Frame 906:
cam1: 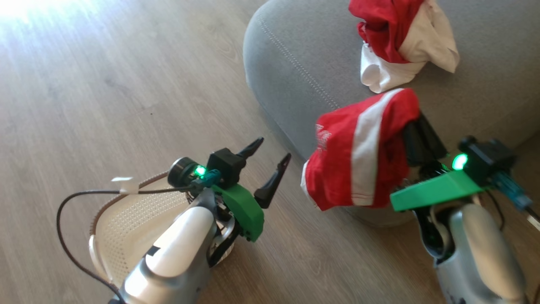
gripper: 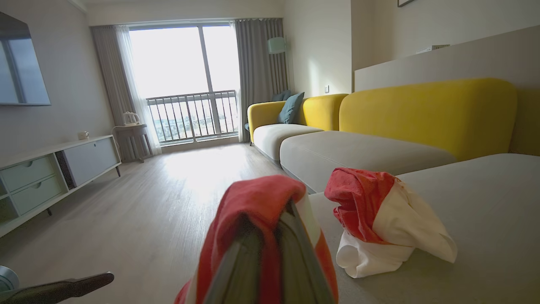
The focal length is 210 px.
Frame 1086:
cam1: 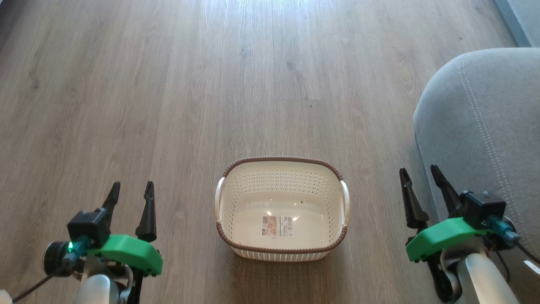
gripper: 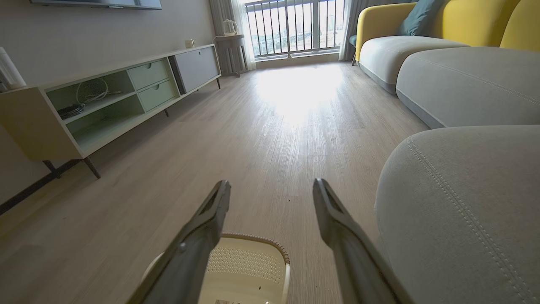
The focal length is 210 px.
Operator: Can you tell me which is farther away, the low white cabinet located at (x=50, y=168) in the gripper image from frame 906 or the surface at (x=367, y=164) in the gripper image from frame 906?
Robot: low white cabinet located at (x=50, y=168) in the gripper image from frame 906
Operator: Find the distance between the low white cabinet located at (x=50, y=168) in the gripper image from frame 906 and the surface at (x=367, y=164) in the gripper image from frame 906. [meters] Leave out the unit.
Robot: 2.09
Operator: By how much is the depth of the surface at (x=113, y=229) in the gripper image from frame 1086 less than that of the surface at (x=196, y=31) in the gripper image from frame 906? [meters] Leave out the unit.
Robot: 2.72
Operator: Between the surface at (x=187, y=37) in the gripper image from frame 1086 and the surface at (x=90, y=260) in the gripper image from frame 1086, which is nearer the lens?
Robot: surface at (x=90, y=260) in the gripper image from frame 1086
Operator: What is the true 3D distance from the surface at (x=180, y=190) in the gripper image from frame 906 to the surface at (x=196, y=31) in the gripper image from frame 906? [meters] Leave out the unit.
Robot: 2.95
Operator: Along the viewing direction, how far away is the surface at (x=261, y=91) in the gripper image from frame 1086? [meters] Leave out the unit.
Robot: 2.28
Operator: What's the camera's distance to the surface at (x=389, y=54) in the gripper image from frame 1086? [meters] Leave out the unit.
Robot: 1.56
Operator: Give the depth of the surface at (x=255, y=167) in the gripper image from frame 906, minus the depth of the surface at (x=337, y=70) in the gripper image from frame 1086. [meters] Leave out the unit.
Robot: -0.48
